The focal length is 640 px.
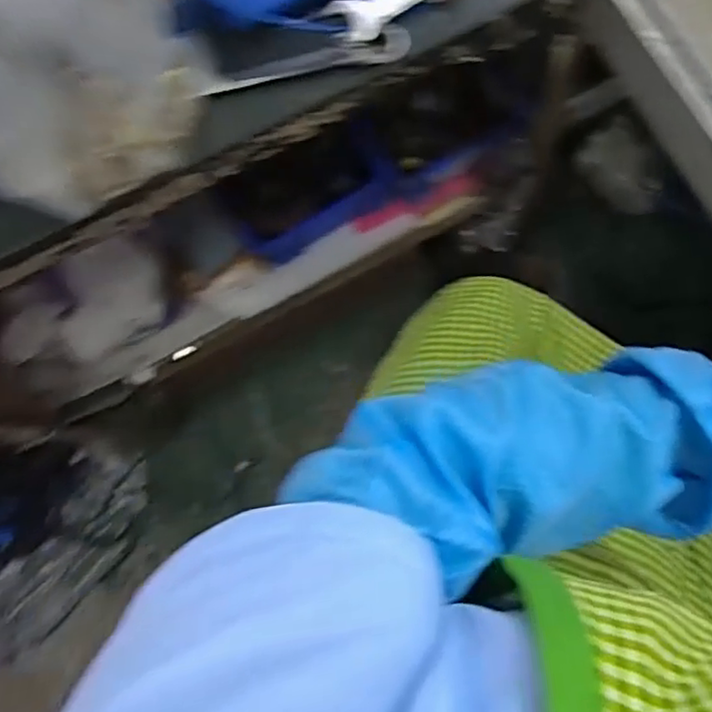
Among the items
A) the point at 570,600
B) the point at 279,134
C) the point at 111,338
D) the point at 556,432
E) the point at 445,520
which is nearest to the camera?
the point at 570,600

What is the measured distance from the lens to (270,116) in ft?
1.676

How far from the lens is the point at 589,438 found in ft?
1.078

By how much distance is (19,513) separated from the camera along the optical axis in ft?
4.292

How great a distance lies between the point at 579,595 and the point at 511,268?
1097mm

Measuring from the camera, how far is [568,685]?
213mm

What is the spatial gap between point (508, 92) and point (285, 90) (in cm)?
41.3

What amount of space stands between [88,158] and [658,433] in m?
0.435

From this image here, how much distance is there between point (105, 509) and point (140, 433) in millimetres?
152

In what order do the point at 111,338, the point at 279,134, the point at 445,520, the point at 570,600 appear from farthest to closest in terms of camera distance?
the point at 111,338, the point at 279,134, the point at 445,520, the point at 570,600

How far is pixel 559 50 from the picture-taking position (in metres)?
0.550

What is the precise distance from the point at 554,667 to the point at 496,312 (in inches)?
18.20

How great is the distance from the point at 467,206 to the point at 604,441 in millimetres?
617

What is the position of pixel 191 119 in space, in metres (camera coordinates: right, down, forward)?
(-0.122, -0.184, 0.508)

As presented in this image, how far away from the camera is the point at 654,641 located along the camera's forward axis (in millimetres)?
246

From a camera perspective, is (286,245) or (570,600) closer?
(570,600)

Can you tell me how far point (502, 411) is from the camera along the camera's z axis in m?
0.326

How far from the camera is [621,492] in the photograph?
0.344m

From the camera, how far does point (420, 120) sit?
82.6 cm

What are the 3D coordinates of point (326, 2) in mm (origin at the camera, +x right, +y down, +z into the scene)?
(-22, -284, 496)

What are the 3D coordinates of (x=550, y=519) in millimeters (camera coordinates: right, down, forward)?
(108, 88, 344)

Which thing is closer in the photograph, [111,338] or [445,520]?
[445,520]

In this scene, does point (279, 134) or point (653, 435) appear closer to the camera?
point (653, 435)
